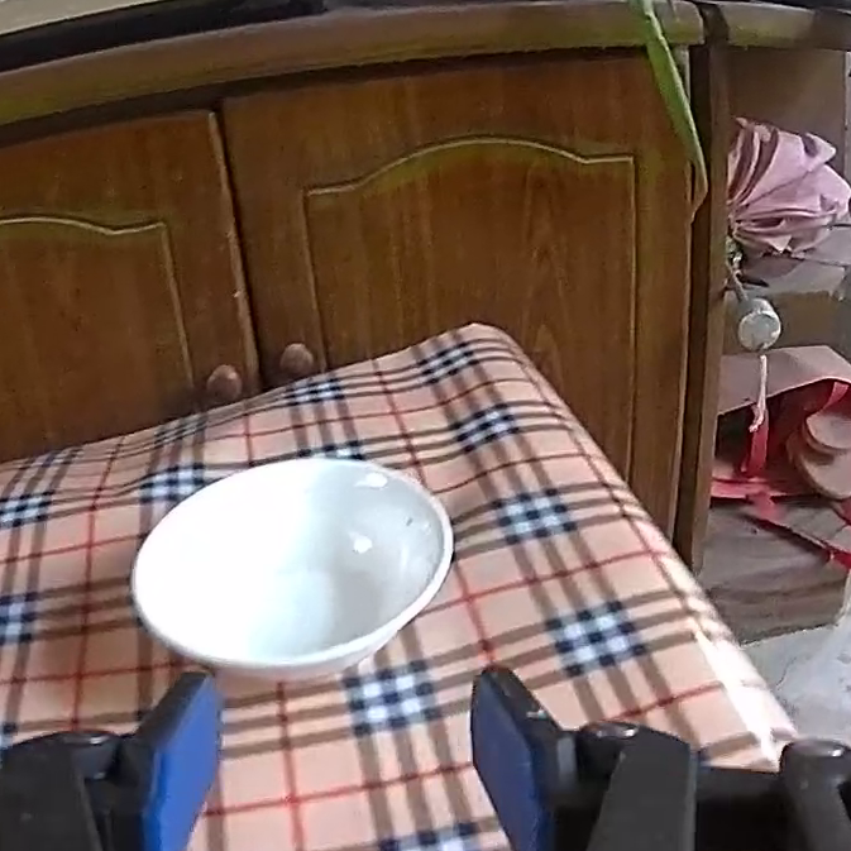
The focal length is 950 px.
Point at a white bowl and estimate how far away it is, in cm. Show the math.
Pixel: (290, 568)
Edges: (134, 569), (446, 569)
Size in the image = 446 − 134 = 312 px
Real size ≈ 15.2 cm
Distance = focal length × real size / size in the image = 950 × 15.2 / 312 = 46.3 cm
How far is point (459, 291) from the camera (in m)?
0.74
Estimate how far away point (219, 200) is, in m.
0.69
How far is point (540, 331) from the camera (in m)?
0.77
